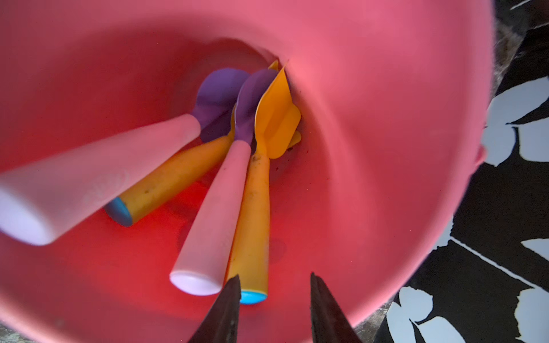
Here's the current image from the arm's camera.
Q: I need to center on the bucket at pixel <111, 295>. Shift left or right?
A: Looks like left.
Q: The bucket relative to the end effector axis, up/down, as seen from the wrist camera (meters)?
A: Around 0.003 meters down, I think.
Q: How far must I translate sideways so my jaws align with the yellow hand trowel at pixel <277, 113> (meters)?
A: Should be 0.003 meters to the right.
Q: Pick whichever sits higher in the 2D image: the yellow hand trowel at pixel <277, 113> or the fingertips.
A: The yellow hand trowel at pixel <277, 113> is higher in the 2D image.
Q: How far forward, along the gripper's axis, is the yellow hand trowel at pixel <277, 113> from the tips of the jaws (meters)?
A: Something like 0.099 meters.
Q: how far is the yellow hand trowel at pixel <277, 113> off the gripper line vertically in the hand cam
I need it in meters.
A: A correction of 0.060 meters up.
